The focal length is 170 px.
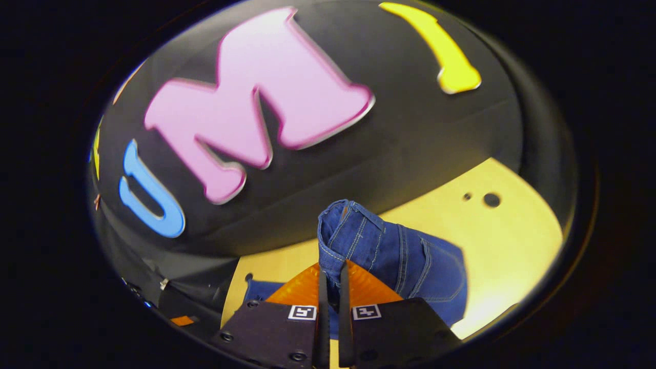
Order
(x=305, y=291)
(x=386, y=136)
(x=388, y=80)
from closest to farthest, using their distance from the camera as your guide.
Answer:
(x=305, y=291) → (x=388, y=80) → (x=386, y=136)

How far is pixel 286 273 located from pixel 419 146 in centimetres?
51.7

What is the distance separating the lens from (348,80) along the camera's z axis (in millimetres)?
195

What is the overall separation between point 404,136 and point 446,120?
0.115m

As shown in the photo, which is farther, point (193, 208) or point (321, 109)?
point (193, 208)

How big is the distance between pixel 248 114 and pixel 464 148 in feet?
1.576

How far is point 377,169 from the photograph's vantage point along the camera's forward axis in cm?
32.2

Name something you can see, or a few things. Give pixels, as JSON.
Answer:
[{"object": "waistband", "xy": [338, 230]}, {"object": "back pocket", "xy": [436, 271]}, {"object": "table", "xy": [512, 230]}]

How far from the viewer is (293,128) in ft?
0.793

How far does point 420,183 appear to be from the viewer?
1.208 ft

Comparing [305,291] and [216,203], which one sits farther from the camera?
[216,203]

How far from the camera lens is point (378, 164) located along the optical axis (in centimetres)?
31.2

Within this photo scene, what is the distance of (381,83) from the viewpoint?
199mm

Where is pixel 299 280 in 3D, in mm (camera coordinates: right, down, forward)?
(-20, 69, 92)

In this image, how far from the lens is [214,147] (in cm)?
23.7

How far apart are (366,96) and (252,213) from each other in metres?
0.380

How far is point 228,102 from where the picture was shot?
0.188 m

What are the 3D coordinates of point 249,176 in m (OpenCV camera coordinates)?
(-0.156, -0.028, 0.293)
